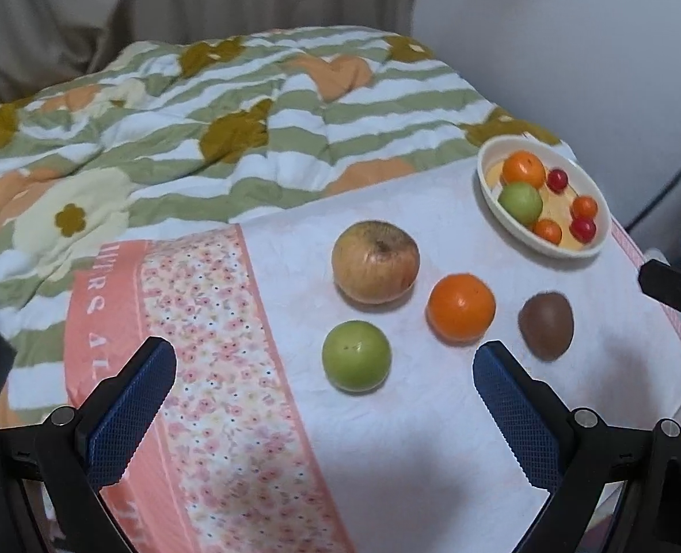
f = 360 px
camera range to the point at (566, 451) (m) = 0.060
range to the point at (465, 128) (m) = 0.721
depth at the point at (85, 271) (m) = 0.310
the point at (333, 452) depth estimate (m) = 0.249
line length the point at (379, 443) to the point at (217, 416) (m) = 0.127
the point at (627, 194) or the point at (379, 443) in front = point at (379, 443)
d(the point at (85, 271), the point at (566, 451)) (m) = 0.410
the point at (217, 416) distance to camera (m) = 0.254
